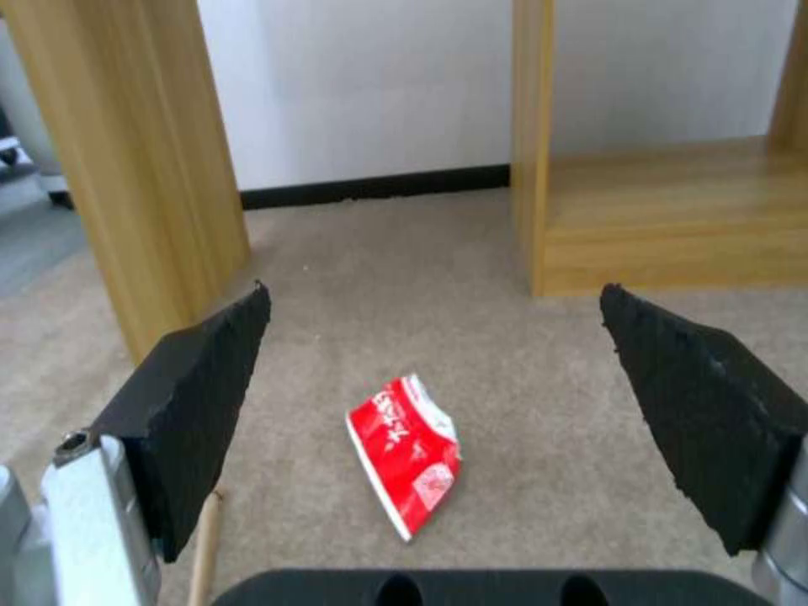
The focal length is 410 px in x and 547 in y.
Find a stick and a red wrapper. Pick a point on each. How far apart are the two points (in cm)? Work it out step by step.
Stick: pixel (205, 544), depth ≈ 40.9 cm
Red wrapper: pixel (405, 438), depth ≈ 44.2 cm
Gap in the image plane ≈ 21.3 cm
Depth gap = 44.2 − 40.9 = 3.3 cm
Distance = √(gap in the image plane² + depth gap²) = √(21.3² + 3.3²) = 21.6 cm
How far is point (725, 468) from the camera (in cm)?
8.3
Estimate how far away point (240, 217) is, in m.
0.951
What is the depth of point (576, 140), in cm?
104.0
